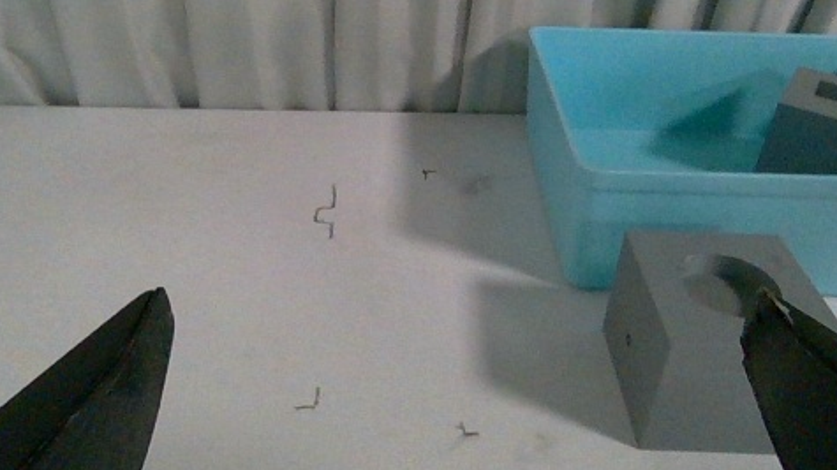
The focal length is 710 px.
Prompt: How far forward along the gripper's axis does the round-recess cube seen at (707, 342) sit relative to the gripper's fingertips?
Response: Roughly 0.164 metres.

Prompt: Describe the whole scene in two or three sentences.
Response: A pale surface with a few small dark marks lies in front of a light, pleated curtain. On the right is a blue plastic bin with a grey block inside, and another grey block with a round recess in its top sits in front of the bin. Dark gripper fingers show at the lower left and right edges.

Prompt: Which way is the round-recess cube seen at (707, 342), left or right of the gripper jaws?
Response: Right.

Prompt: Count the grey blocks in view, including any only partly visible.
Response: Two grey blocks

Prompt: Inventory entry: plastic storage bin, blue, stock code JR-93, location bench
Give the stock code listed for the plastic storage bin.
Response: The stock code is JR-93.

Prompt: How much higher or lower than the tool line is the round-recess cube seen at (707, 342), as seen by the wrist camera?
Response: Down 0.176 metres.

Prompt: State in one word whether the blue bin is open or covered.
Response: Open

